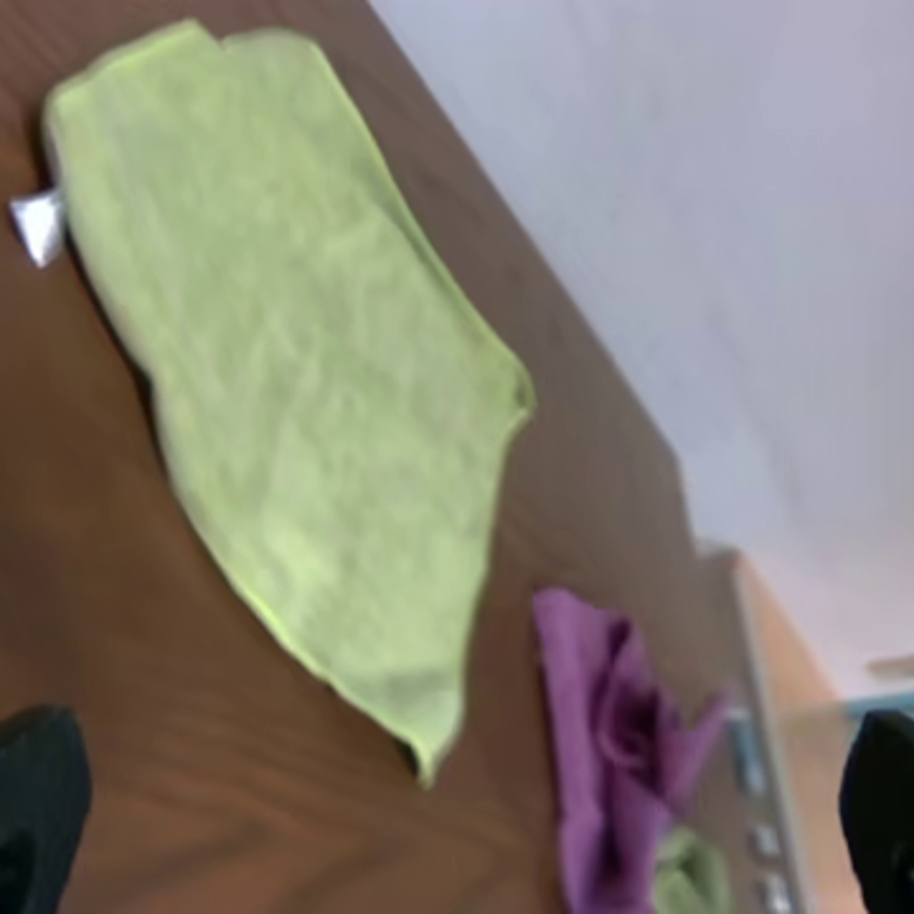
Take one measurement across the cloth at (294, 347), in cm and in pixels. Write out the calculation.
Real size ~ 31.1 cm
Edge pixels: (109, 57), (471, 624)
Apparent size = sqrt((471 - 109)**2 + (624 - 57)**2) = 673 px
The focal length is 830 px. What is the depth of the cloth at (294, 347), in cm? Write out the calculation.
Distance = focal length * real size / apparent size = 830 * 31.1 / 673 = 38.4 cm
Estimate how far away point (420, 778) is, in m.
0.371
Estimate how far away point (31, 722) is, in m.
0.085
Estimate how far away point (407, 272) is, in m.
0.479
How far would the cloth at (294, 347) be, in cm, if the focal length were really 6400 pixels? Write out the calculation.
Distance = focal length * real size / apparent size = 6400 * 31.1 / 673 = 295.8 cm
